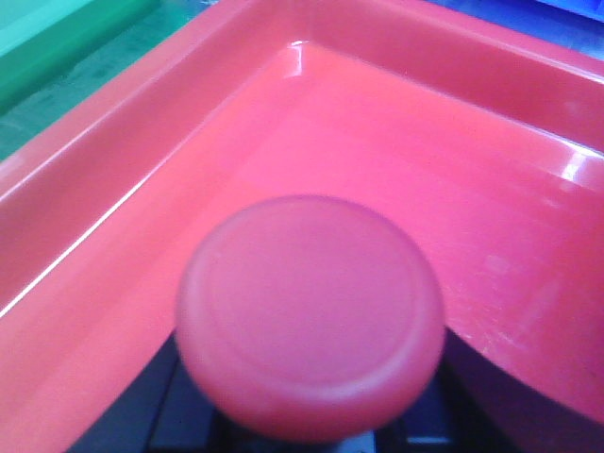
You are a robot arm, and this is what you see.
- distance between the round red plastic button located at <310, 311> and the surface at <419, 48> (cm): 18
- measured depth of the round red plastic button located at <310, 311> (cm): 7
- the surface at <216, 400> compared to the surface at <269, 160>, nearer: surface at <216, 400>
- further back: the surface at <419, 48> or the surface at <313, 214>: surface at <419, 48>
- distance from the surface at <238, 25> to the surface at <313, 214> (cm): 16
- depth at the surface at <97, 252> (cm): 17
